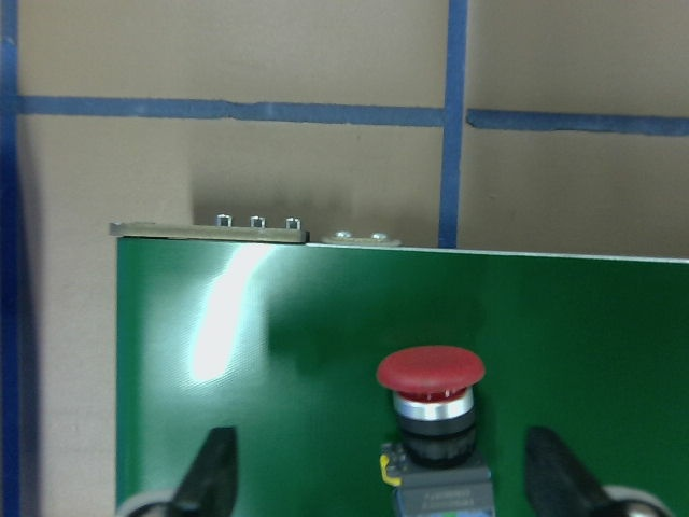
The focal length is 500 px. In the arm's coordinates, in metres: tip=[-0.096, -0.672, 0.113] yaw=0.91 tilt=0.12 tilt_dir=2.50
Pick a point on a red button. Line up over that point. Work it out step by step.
Red button: at (434, 368)
Spot straight below the gripper: (378, 399)
Gap right in the picture ~ 0.022 m
Gap up in the picture ~ 0.014 m
Picture right, in the arm's axes = (cos(yaw), sin(yaw)) = (cos(0.91), sin(0.91)) = (0.614, 0.790)
Picture up, in the arm's axes = (-sin(yaw), cos(yaw)) = (-0.790, 0.614)
Move = gap right * picture right + gap up * picture up = 0.022 * (0.614, 0.790) + 0.014 * (-0.790, 0.614) = (0.002, 0.026) m
Target = tip + move = (-0.096, -0.672) + (0.002, 0.026) = (-0.094, -0.646) m
Distance to move = sqrt(0.002**2 + 0.026**2) = 0.026 m
Lined up before the move (within 0.02 m)? 0.026 >= 0.02, so no
